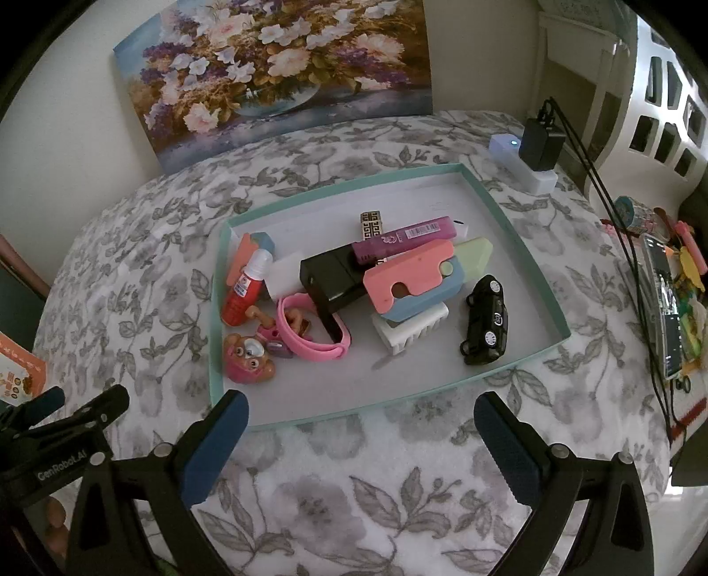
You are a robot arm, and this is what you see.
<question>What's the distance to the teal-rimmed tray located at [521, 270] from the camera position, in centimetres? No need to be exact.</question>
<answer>23cm</answer>
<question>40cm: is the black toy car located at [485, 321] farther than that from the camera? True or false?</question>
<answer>False</answer>
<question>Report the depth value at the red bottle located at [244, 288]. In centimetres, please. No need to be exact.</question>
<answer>22cm</answer>
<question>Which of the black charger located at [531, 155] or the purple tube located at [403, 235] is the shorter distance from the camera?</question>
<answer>The purple tube</answer>
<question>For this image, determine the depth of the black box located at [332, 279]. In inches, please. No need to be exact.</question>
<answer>8in</answer>
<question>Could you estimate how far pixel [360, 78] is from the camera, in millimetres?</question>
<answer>341mm</answer>
